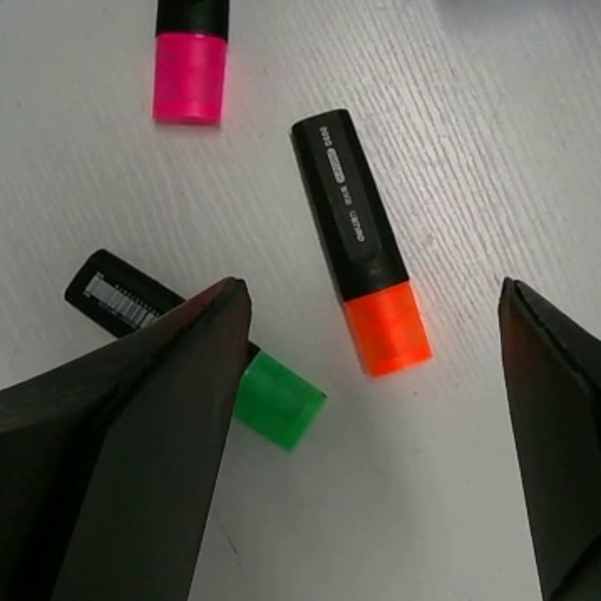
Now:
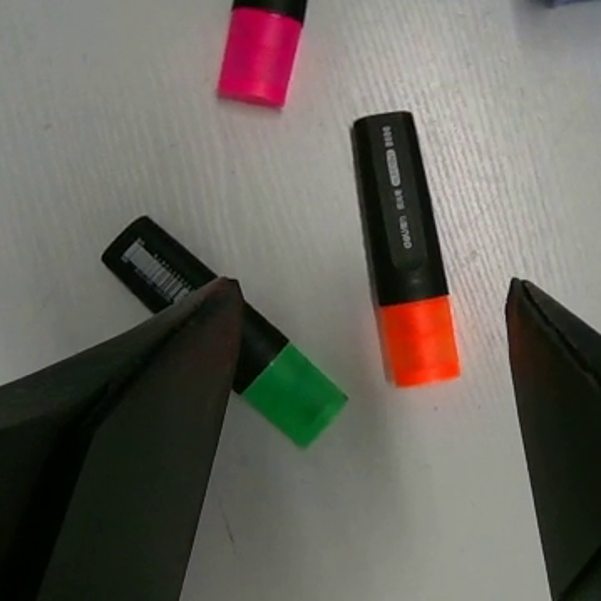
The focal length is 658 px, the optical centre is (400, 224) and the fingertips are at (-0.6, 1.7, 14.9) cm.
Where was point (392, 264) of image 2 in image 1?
[349, 259]
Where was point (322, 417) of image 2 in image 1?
[302, 418]
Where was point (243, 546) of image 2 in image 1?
[244, 555]
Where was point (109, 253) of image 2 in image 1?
[71, 290]
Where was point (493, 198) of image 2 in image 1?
[440, 180]
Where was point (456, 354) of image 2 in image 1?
[425, 336]
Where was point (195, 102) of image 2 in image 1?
[134, 132]
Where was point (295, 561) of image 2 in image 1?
[295, 563]
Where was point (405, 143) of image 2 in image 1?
[345, 140]
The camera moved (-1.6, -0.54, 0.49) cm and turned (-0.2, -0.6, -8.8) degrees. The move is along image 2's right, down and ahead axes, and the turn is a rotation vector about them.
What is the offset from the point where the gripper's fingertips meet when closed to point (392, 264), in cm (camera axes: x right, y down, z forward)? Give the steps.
Match in image 1: (349, 259)
Lens distortion: small
Without the rotation = (349, 259) rotated by (0.2, 0.6, 8.8) degrees = (351, 249)
Parallax in x = 351 - 392 = -41 px
Pixels from centre = 351 - 400 = -49 px
Depth = (focal length * move right - pixels from centre * move ahead) / parallax = (658 * (-1.6) - (-49) * 0.49) / (-41) = (-1052.8 - (-24.01)) / (-41) = -1028.79 / (-41) = 25.1 cm
Right of the camera = (x - centre x) * depth / focal length = (392 - 400) * 25.1 / 658 = -0.3 cm
Down from the camera = (y - centre y) * depth / focal length = (264 - 224) * 25.1 / 658 = 1.5 cm
Offset = (right, down, depth) - fingertips = (-0.3, 1.5, 25.1) - (-0.6, 1.7, 14.9) = (0.3, -0.2, 10.2) cm
Between the fingers? no
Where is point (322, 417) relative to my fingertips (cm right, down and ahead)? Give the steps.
Match in image 1: (302, 418)
Lens distortion: small
Without the rotation = (302, 418) rotated by (0.2, 0.6, 8.8) degrees = (281, 398)
Parallax in x = 281 - 322 = -41 px
Pixels from centre = 281 - 400 = -119 px
Depth = (focal length * move right - pixels from centre * move ahead) / parallax = (658 * (-1.6) - (-119) * 0.49) / (-41) = (-1052.8 - (-58.31)) / (-41) = -994.49 / (-41) = 24.3 cm
Right of the camera = (x - centre x) * depth / focal length = (322 - 400) * 24.3 / 658 = -2.9 cm
Down from the camera = (y - centre y) * depth / focal length = (417 - 224) * 24.3 / 658 = 7.1 cm
Offset = (right, down, depth) - fingertips = (-2.9, 7.1, 24.3) - (-0.6, 1.7, 14.9) = (-2.3, 5.4, 9.4) cm
Between the fingers? no
